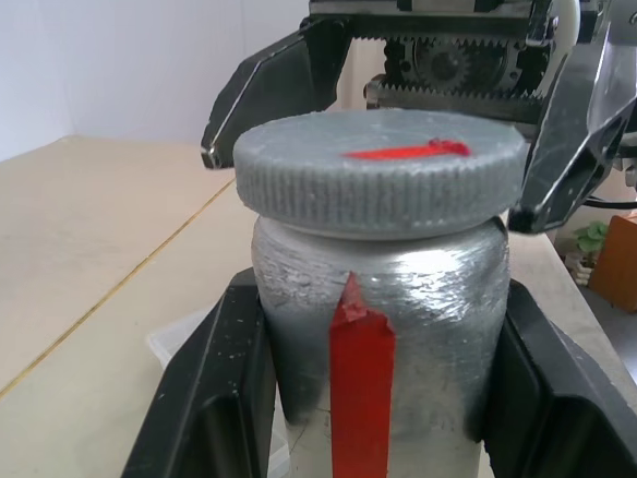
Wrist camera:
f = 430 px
The jar at [381, 312] lies at roughly 0.06 m from the camera.
The surface at [5, 470] lies at roughly 0.21 m from the camera.
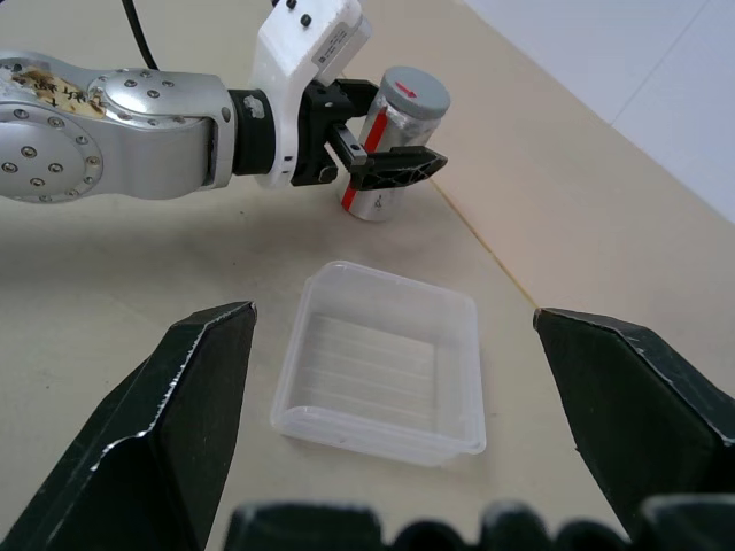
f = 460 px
The box at [380, 366] lies at roughly 0.29 m from the camera.
The surface at [240, 346] lies at roughly 0.09 m from the camera.
